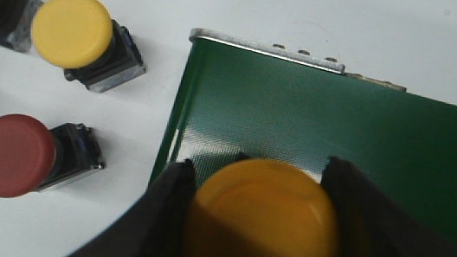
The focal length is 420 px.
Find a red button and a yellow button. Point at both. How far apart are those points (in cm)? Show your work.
Red button: at (16, 143), depth ≈ 19.6 cm
Yellow button: at (72, 23), depth ≈ 20.7 cm
Offset in the image plane ≈ 6.0 cm
Depth offset = 20.7 − 19.6 = 1.1 cm
Straight-line distance = √(offset in the image plane² + depth offset²) = √(6.0² + 1.1²) = 6.1 cm
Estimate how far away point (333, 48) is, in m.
0.287
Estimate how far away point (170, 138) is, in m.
0.208
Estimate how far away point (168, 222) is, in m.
0.096
